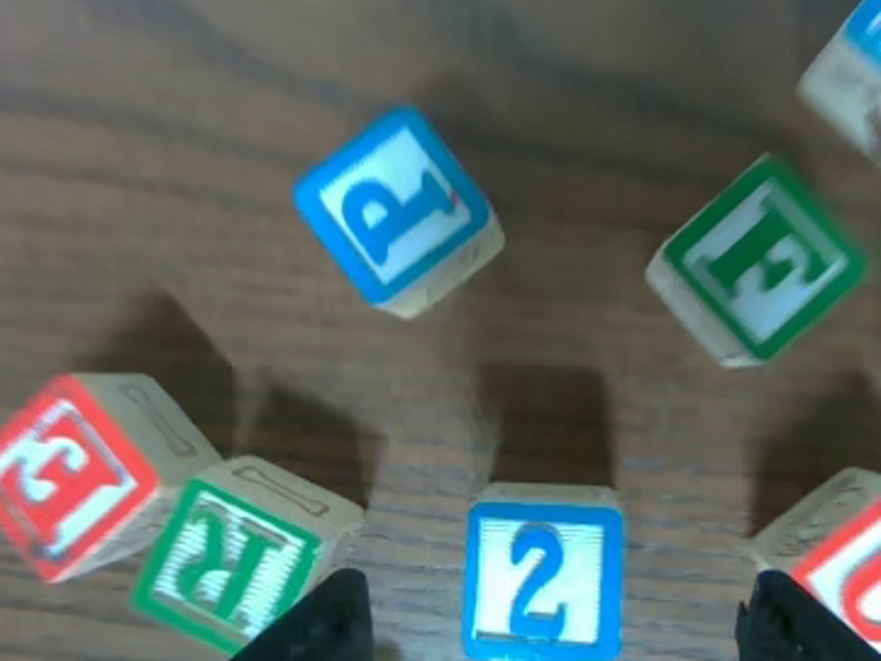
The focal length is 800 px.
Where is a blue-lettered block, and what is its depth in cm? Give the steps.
Position in the image: (547, 530)
Edges: (467, 571), (621, 578)
Size in the image = sqrt((621 - 467)**2 + (578 - 571)**2) = 154 px
Physical size ~ 2.9 cm
Distance from the camera = focal length * physical size / size in the image = 800 * 2.9 / 154 = 15.1 cm
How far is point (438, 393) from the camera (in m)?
0.182
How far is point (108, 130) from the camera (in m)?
0.187
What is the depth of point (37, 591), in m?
0.181
